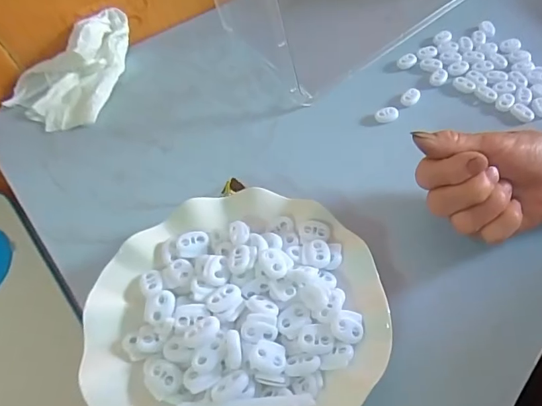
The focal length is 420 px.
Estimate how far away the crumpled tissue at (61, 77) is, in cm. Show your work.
Edge pixels: (119, 9), (42, 126)
Real size ~ 12.9 cm
Size in the image = sqrt((119 - 42)**2 + (126 - 9)**2) = 140 px
Distance from the camera = focal length * real size / size in the image = 420 * 12.9 / 140 = 38.7 cm
